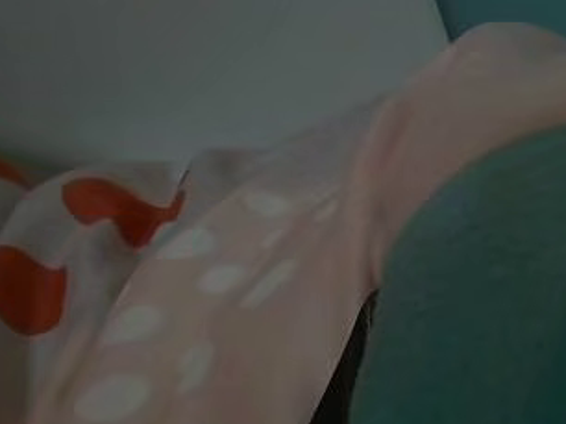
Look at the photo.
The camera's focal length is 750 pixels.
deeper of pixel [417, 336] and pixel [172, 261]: pixel [172, 261]
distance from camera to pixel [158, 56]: 405 mm
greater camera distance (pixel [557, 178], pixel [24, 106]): pixel [24, 106]
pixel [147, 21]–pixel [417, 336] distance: 357 mm
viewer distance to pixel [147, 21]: 392 mm
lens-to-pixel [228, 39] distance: 403 mm
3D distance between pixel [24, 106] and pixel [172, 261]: 281 mm
